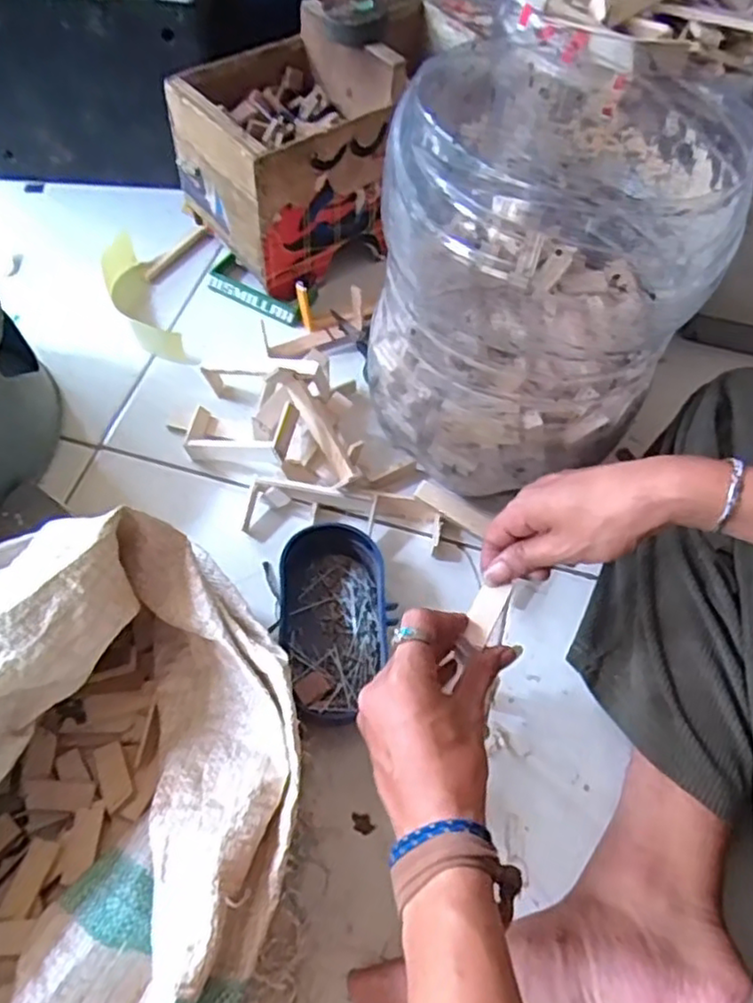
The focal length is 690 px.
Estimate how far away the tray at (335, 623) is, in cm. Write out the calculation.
Opposite edges: (335, 523), (335, 724)
True size ≈ 16.1 cm
Size in pixels = 724 - 523 = 201 px
Distance = focal length * true size / size in pixels = 690 * 16.1 / 201 = 55.3 cm
